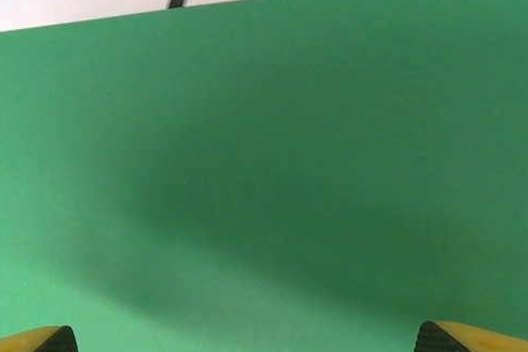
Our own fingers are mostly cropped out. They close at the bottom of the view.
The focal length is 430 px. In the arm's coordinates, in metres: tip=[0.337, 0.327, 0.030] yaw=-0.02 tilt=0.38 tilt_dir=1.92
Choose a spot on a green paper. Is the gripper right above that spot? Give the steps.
Green paper: pixel (240, 190)
Spot straight below the gripper: (255, 311)
Offset right in the image ≈ -0.003 m
Offset up in the image ≈ 0.033 m
Image right, in the arm's axes = (cos(yaw), sin(yaw)) = (cos(-0.02), sin(-0.02)) = (1.000, -0.020)
Image up, in the arm's axes = (-sin(yaw), cos(yaw)) = (0.020, 1.000)
Move = offset right * image right + offset up * image up = -0.003 * (1.000, -0.020) + 0.033 * (0.020, 1.000) = (-0.002, 0.033) m
Goal = tip + move = (0.337, 0.327) + (-0.002, 0.033) = (0.335, 0.360) m
Length of the move = sqrt((-0.002)^2 + 0.033^2) = 0.033 m
Lined up (within 0.02 m)? 0.033 >= 0.02, so no
